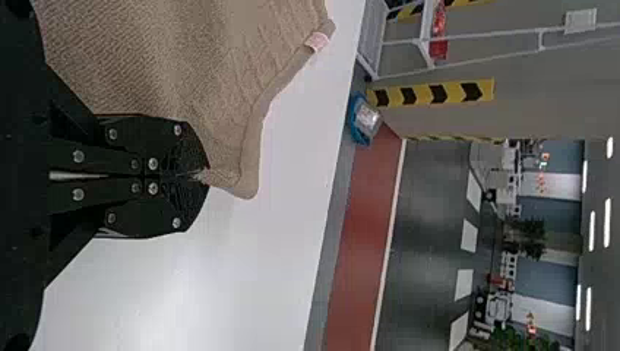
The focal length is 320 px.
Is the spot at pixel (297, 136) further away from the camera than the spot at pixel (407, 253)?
No.
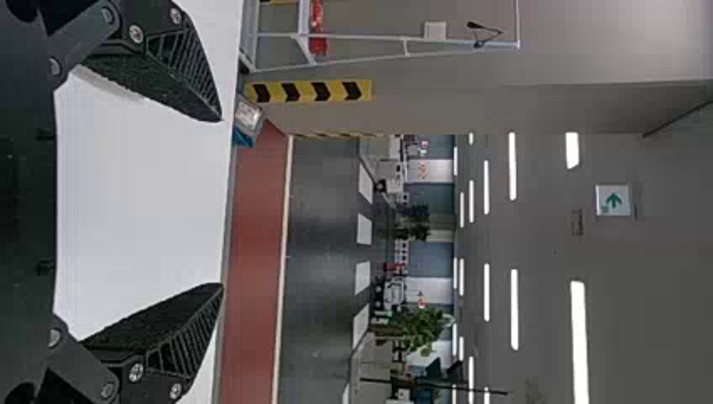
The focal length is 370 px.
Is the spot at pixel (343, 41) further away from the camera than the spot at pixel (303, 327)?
No.
